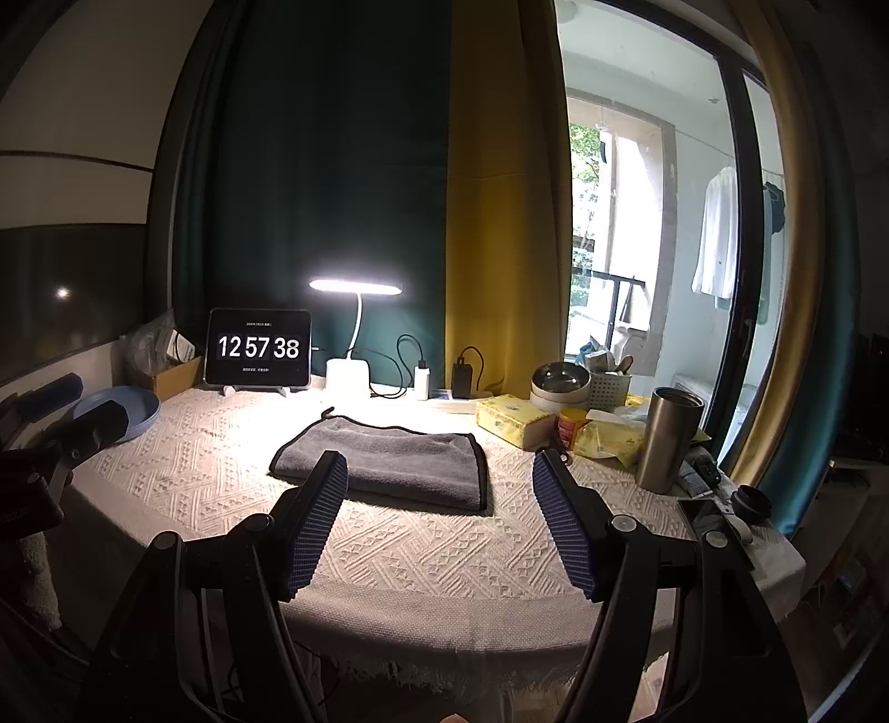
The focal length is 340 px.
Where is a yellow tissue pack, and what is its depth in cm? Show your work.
Position in the image: (510, 417)
Endpoints: (478, 400), (549, 438)
Apparent size = sqrt((549 - 478)^2 + (438 - 400)^2) = 81 px
Physical size ≈ 14.8 cm
Depth = focal length * physical size / apparent size = 340 * 14.8 / 81 = 62.1 cm
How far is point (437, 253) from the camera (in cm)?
68.3
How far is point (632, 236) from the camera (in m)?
2.185
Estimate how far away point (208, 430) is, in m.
0.479
